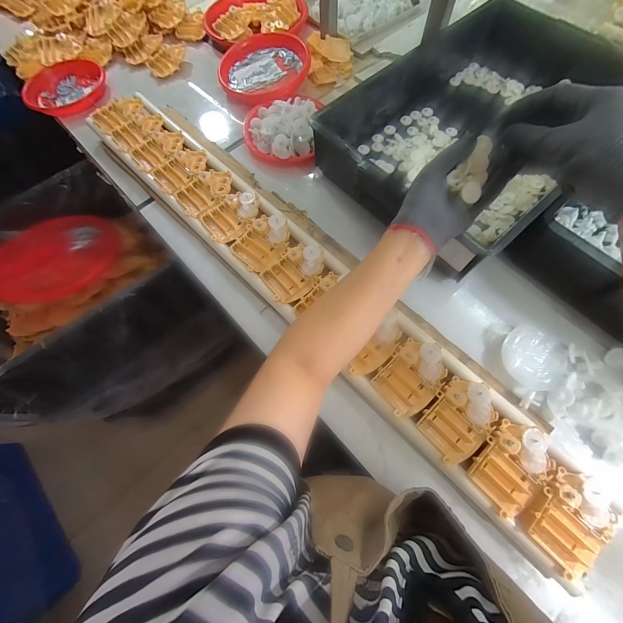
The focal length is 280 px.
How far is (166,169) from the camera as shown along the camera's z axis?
51.7 cm

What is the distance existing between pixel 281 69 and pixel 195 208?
42.8cm

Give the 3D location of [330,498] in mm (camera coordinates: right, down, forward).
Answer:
(18, 174, 262)

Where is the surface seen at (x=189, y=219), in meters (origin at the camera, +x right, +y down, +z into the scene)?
(-0.209, -0.158, 0.481)

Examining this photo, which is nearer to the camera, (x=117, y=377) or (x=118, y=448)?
(x=117, y=377)

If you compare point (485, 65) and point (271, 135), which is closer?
point (271, 135)

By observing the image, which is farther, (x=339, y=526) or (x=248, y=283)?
(x=248, y=283)

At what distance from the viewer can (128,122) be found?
0.568 metres

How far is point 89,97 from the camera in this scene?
0.677 m

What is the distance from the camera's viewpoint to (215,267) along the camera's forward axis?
46.7cm

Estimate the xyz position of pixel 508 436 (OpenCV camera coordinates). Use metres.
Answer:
(0.232, 0.146, 0.332)

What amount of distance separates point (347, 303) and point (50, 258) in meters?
0.782

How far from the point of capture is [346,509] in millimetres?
248

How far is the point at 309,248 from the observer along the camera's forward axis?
1.427ft

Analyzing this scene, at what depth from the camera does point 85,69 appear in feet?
2.338

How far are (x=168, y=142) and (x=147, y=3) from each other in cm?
51.0

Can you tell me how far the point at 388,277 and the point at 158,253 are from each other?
661 millimetres

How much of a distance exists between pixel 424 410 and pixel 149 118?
2.396 ft

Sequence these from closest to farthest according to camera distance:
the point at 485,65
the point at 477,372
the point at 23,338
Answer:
the point at 477,372 < the point at 485,65 < the point at 23,338

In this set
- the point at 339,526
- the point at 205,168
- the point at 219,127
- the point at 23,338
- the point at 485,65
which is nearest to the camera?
the point at 339,526

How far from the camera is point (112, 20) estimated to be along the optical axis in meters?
0.716

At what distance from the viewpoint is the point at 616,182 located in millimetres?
215

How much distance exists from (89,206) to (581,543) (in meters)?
1.113
